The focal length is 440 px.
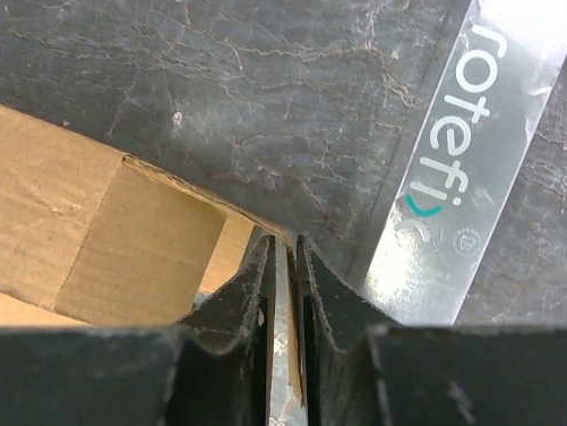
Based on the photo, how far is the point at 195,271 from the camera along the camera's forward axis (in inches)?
5.62

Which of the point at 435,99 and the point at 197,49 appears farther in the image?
the point at 197,49

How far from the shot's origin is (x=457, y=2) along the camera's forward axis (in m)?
0.200

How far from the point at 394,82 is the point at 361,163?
4.2cm

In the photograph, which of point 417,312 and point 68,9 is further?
point 68,9

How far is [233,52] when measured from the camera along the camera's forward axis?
21.2 centimetres

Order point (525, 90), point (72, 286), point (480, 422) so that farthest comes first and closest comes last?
1. point (525, 90)
2. point (72, 286)
3. point (480, 422)

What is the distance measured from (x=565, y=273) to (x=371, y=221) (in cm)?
10.0

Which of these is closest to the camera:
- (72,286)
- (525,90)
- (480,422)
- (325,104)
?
(480,422)

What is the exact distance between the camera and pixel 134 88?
217mm

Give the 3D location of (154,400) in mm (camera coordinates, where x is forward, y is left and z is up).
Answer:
(34, 10, -14)

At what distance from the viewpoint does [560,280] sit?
0.714 feet

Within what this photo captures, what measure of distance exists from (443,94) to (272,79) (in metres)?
0.082

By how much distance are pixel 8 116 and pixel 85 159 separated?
0.028 metres

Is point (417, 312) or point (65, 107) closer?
point (417, 312)

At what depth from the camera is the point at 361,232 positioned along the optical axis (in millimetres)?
220

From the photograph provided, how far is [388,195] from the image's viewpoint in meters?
0.213

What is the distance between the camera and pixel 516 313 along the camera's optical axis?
221mm

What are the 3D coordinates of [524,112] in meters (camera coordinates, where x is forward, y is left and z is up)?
(0.171, -0.095, 0.040)

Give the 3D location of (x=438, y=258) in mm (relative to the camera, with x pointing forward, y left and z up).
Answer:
(181, -64, -19)

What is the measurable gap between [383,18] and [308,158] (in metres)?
0.075

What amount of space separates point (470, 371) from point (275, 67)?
7.79 inches

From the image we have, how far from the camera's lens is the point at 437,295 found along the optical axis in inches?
7.19
